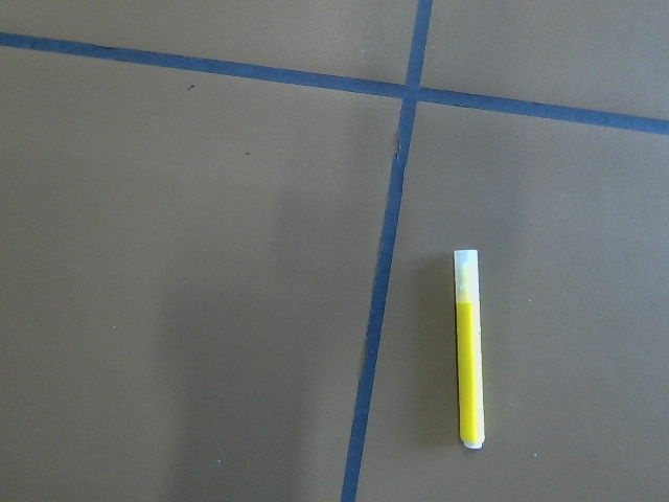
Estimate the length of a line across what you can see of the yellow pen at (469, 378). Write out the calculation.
Physical span ≈ 13.4 cm
Opposite edges: (465, 250), (472, 448)
Span in pixels = √((472 - 465)² + (448 - 250)²) = 198 px
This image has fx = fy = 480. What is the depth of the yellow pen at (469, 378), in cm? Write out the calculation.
Depth = focal length · physical span / span in pixels = 480 · 13.4 / 198 = 32.5 cm
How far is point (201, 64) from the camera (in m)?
0.357
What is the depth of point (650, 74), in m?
0.339
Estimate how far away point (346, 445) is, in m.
0.337
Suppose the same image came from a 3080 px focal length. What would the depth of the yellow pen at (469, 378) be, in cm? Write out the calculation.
Depth = focal length · physical span / span in pixels = 3080 · 13.4 / 198 = 208.4 cm
